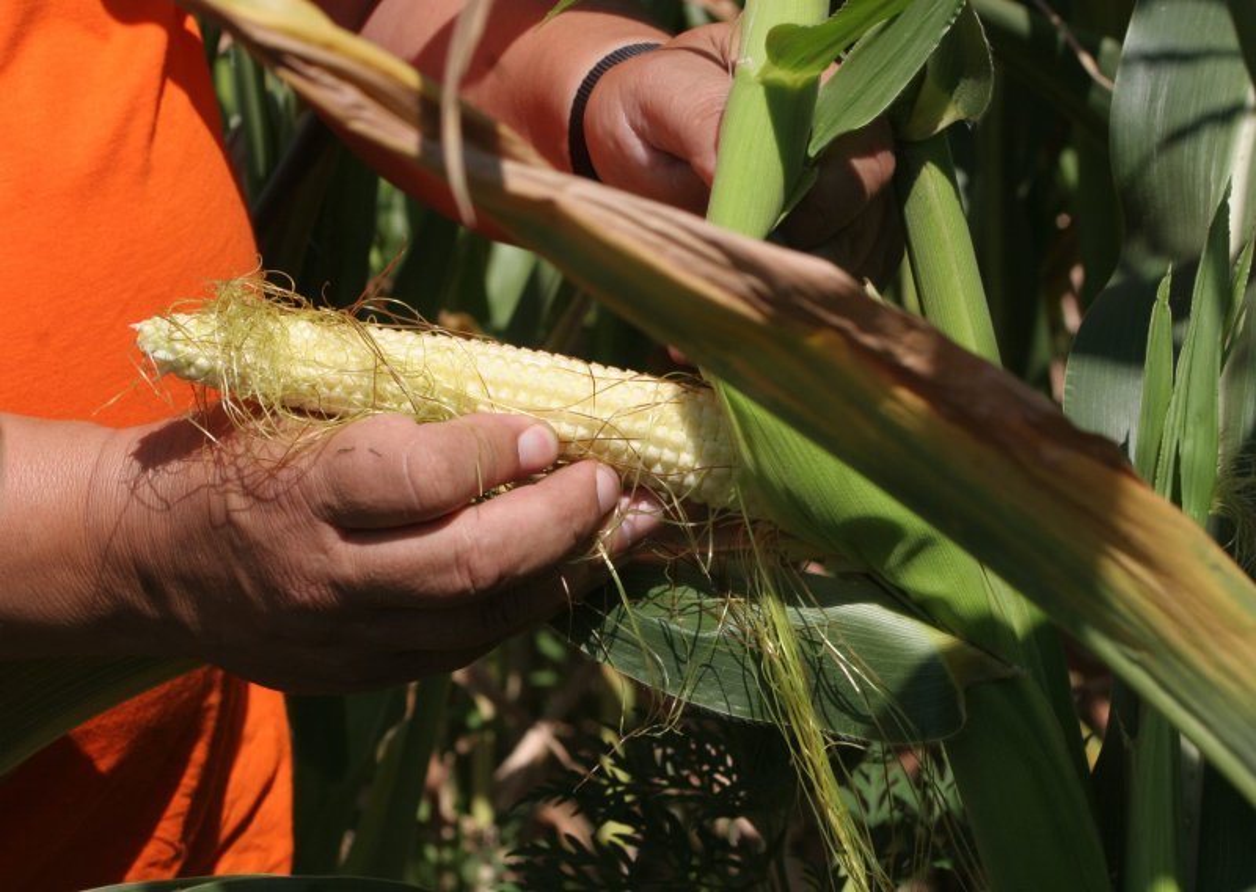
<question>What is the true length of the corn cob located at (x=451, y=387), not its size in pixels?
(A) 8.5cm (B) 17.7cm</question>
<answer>(B)</answer>
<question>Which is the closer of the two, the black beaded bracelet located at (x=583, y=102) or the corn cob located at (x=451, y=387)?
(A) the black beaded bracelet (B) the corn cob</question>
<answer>(B)</answer>
